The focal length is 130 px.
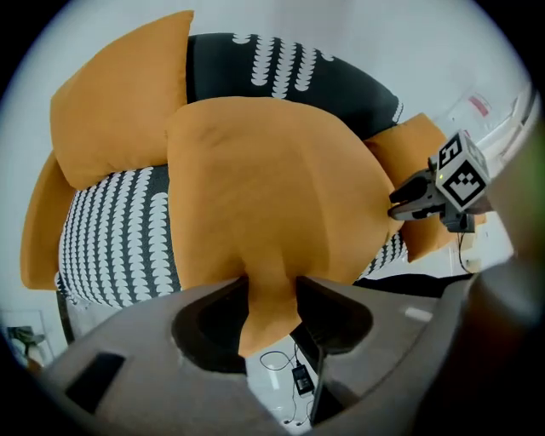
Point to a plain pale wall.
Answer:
[358, 35]

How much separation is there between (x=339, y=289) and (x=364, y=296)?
15mm

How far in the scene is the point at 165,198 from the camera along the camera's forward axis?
25.0 centimetres

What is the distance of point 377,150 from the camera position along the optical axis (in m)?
0.392

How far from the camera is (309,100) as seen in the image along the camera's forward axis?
1.116 ft

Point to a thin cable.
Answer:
(294, 370)

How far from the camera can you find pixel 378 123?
42.2cm

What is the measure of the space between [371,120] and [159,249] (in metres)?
0.864

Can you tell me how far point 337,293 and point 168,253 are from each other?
0.300m

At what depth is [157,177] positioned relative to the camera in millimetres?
263

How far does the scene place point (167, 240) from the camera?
8.83 inches

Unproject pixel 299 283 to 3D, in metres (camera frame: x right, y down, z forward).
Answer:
(0.019, 0.049, 0.085)

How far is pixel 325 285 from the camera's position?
65mm

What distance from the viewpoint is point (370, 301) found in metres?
0.038

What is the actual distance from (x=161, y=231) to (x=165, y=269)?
0.269 feet

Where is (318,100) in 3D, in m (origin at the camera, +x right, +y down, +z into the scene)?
(0.159, -0.401, 0.341)
